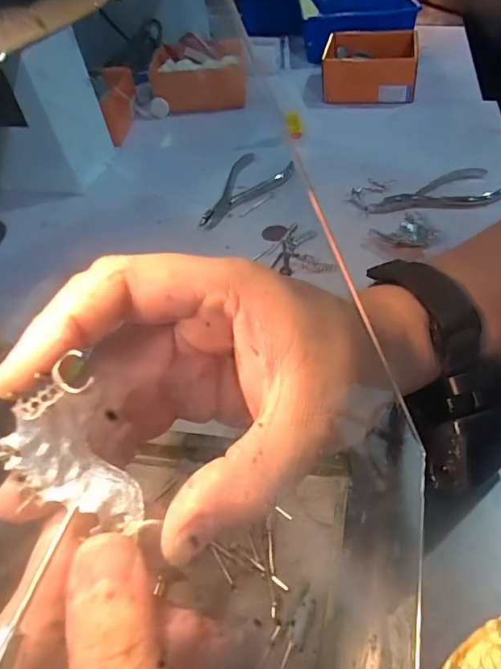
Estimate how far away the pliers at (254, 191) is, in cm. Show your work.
Edge pixels: (199, 223), (293, 165)
Real size parallel to the image plane ≈ 10.8 cm
Apparent size = √((293 − 199)² + (223 − 165)²) = 110 px
Focal length ≈ 480 px
Depth = focal length × real size ÷ apparent size = 480 × 10.8 ÷ 110 = 47.1 cm
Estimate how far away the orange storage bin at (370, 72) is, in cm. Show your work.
Edge pixels: (321, 67), (417, 67)
Real size parallel to the image plane ≈ 12.9 cm
Apparent size = 417 − 321 = 96 px
Depth = focal length × real size ÷ apparent size = 480 × 12.9 ÷ 96 = 64.5 cm
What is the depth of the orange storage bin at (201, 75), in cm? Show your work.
Edge pixels: (148, 74), (247, 74)
Real size parallel to the image plane ≈ 13.1 cm
Apparent size = 247 − 148 = 99 px
Depth = focal length × real size ÷ apparent size = 480 × 13.1 ÷ 99 = 63.5 cm
